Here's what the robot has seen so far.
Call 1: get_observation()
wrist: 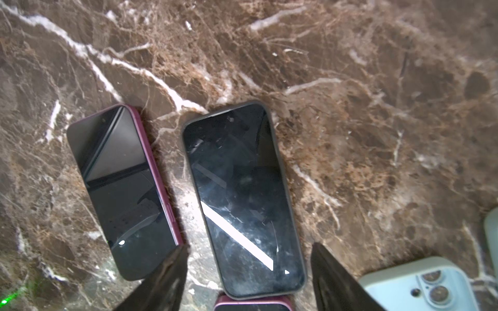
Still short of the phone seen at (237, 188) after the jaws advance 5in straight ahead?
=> Nope.
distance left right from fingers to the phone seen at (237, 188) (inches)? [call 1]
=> It's 0.3in left.
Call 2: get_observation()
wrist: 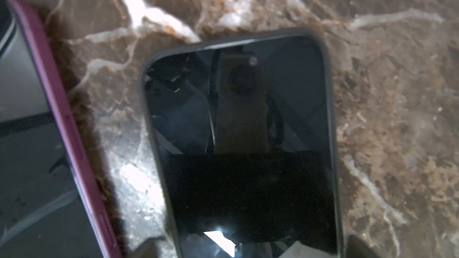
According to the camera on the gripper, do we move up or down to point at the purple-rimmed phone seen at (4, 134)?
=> It's up.
